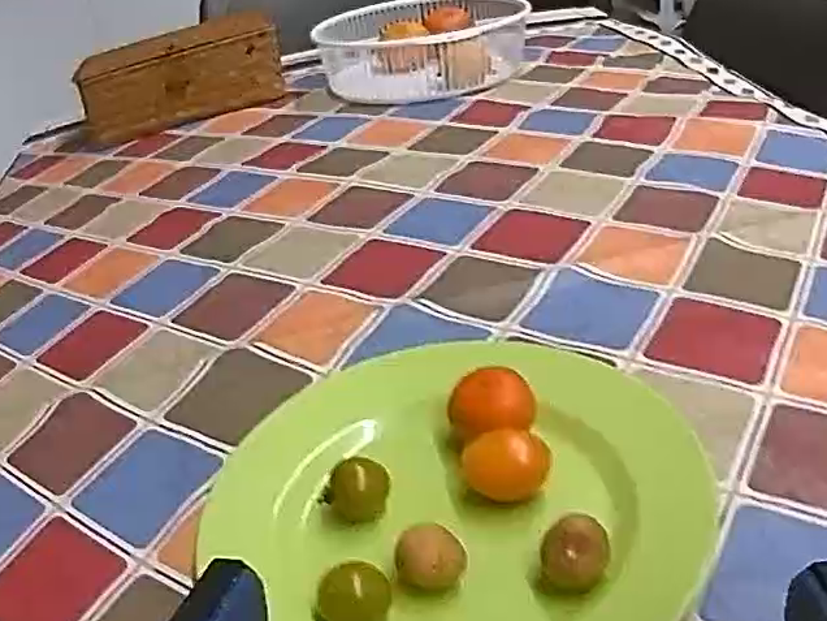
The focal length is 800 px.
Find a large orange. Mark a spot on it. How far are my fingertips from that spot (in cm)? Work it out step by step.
Where the fingertips would meet: at (525, 568), depth ≈ 13.1 cm
Large orange: at (486, 399), depth ≈ 35.9 cm
Forward = object depth - fingertip depth = 35.9 - 13.1 = 22.8 cm
Right of the fingertips ≈ -1.8 cm
Down from the fingertips ≈ -1.7 cm
Straight-line distance = sqrt(forward^2 + right^2 + down^2) = sqrt(22.8^2 + (-1.8)^2 + (-1.7)^2) = 22.9 cm
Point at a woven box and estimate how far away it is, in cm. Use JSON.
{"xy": [220, 64], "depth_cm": 85.7}
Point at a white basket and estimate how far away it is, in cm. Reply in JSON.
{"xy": [364, 70], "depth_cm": 81.6}
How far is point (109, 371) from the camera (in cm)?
46.1
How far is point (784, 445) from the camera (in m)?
0.367
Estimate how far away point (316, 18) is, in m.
1.185
